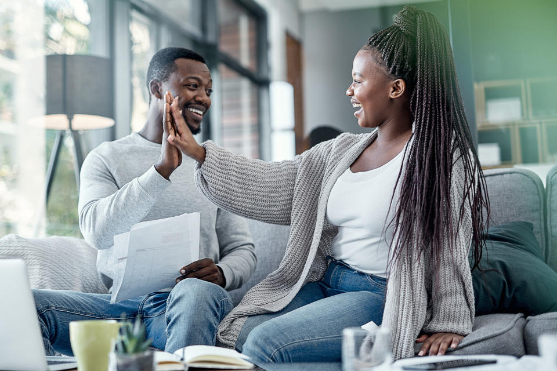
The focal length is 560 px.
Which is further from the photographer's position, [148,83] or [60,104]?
[60,104]

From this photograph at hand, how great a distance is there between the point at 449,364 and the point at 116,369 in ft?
2.15

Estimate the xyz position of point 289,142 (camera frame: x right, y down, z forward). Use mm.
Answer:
(122, -461, 6035)

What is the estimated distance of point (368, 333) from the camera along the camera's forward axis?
87 centimetres

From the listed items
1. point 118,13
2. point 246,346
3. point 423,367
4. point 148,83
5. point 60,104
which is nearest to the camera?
point 423,367

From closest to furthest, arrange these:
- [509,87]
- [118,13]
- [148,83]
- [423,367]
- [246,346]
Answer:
[423,367] < [246,346] < [148,83] < [118,13] < [509,87]

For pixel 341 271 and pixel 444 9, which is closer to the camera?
pixel 341 271

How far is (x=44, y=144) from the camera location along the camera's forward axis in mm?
2971

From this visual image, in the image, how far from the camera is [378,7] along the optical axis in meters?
6.23

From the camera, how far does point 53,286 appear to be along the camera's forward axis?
171 centimetres

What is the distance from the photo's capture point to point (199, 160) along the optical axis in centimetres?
154

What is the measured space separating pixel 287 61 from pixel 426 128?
5.05 meters

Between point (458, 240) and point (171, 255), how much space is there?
2.37 feet

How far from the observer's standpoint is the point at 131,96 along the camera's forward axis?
3.56 meters

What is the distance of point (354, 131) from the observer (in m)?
5.75

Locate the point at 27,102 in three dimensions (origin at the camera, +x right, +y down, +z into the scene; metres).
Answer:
(-1.29, -0.43, 2.87)

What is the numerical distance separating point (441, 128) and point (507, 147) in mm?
3367

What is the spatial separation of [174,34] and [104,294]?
3087mm

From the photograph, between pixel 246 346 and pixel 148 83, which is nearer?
pixel 246 346

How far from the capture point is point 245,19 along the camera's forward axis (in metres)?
5.83

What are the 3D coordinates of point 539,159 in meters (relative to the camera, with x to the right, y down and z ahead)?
(2.01, -0.20, 4.29)

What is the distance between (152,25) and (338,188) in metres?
2.95

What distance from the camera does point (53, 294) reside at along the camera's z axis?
1.50 metres
